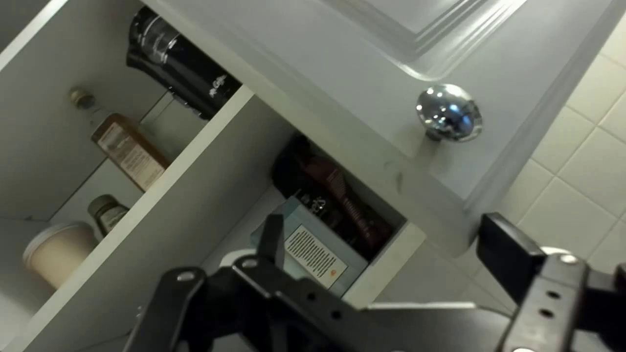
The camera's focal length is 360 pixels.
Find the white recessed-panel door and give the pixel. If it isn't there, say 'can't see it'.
[362, 83]
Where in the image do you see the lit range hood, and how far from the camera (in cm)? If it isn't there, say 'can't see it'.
can't see it
